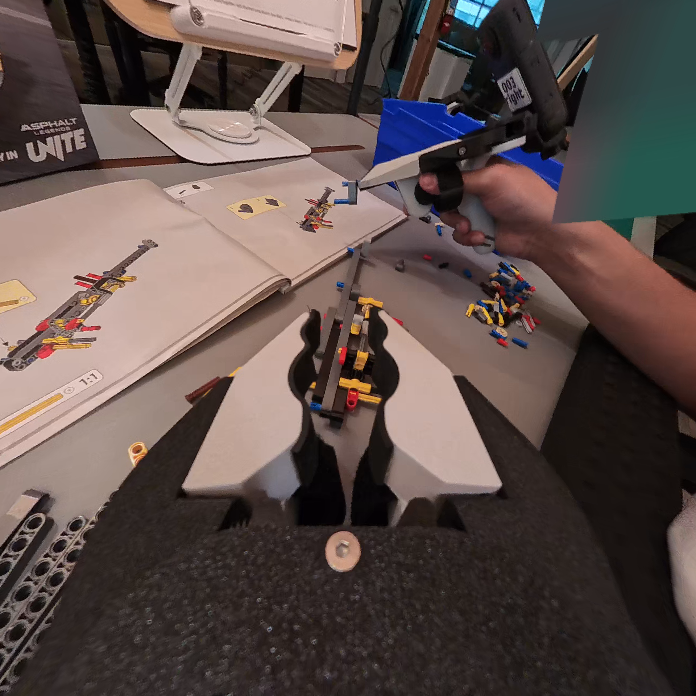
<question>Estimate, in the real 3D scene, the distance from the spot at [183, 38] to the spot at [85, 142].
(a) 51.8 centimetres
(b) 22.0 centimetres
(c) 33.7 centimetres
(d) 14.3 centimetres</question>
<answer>(d)</answer>
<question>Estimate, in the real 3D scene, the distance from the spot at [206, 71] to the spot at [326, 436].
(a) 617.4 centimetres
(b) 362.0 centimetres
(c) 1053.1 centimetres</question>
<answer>(b)</answer>
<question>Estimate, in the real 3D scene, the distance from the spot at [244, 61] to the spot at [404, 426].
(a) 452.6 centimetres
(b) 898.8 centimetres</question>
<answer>(a)</answer>
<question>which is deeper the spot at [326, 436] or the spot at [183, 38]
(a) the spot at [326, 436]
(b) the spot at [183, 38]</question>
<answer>(b)</answer>
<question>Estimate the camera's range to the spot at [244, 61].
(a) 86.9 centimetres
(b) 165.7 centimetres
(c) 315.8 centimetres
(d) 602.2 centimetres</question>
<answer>(c)</answer>
